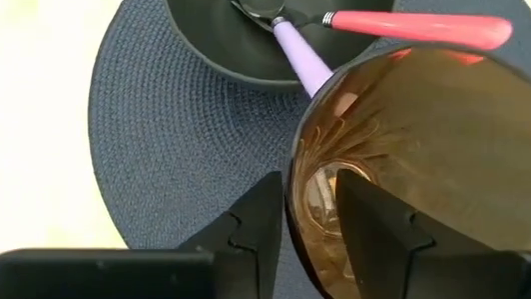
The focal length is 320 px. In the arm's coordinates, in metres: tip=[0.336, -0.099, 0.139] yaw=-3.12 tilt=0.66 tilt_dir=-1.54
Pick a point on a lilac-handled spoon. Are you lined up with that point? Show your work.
Lilac-handled spoon: at (295, 42)
Where the gripper would land if lowered vertically: (292, 206)
Offset right in the image ≈ 0.000 m
Offset up in the image ≈ 0.089 m
Image right, in the arm's axes = (cos(yaw), sin(yaw)) = (cos(-3.12), sin(-3.12)) = (-1.000, -0.022)
Image up, in the arm's axes = (-sin(yaw), cos(yaw)) = (0.022, -1.000)
Move = offset right · image right + offset up · image up = 0.000 · (-1.000, -0.022) + 0.089 · (0.022, -1.000) = (0.002, -0.089) m
Target = tip + move = (0.336, -0.099) + (0.002, -0.089) = (0.338, -0.188) m
Distance to move = √(0.002² + (-0.089)²) = 0.089 m
Lined up (within 0.02 m)? 0.089 ≥ 0.02, so no
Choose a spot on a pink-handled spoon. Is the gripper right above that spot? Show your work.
Pink-handled spoon: at (410, 27)
Where the gripper would land if lowered vertically: (292, 206)
Offset right in the image ≈ 0.056 m
Offset up in the image ≈ 0.079 m
Image right, in the arm's axes = (cos(yaw), sin(yaw)) = (cos(-3.12), sin(-3.12)) = (-1.000, -0.022)
Image up, in the arm's axes = (-sin(yaw), cos(yaw)) = (0.022, -1.000)
Move = offset right · image right + offset up · image up = 0.056 · (-1.000, -0.022) + 0.079 · (0.022, -1.000) = (-0.054, -0.080) m
Target = tip + move = (0.336, -0.099) + (-0.054, -0.080) = (0.282, -0.179) m
Distance to move = √((-0.054)² + (-0.080)²) = 0.097 m
Lined up (within 0.02 m)? 0.097 ≥ 0.02, so no
